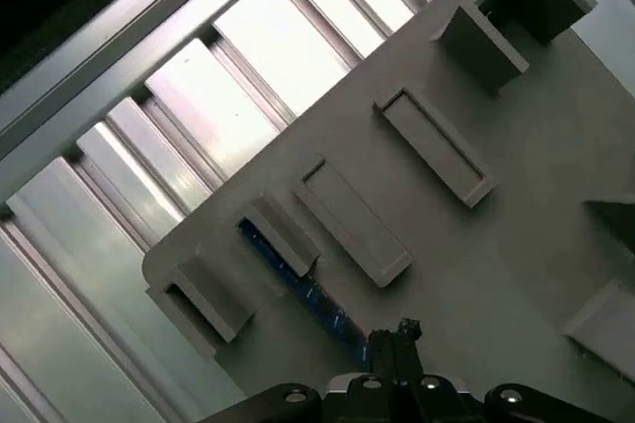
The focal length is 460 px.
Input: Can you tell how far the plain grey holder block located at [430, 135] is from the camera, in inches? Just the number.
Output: 7.3
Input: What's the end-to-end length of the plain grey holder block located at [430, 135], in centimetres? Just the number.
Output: 5.4
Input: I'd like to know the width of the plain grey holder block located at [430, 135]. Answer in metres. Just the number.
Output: 0.017
